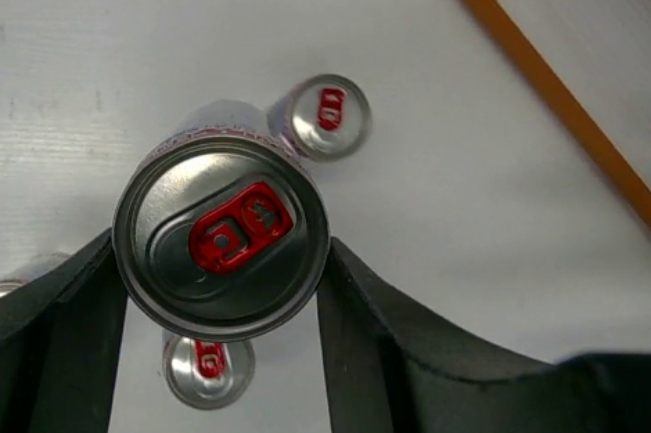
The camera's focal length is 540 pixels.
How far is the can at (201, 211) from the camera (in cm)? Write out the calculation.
Physical size ≈ 5.2 cm
Edge pixels: (155, 149), (283, 321)
Apparent size = √((283 - 155)² + (321 - 149)²) = 214 px
Depth = focal length · physical size / apparent size = 540 · 5.2 / 214 = 13.1 cm
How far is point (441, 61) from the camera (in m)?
0.473
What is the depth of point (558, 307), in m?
0.487
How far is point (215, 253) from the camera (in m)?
0.128
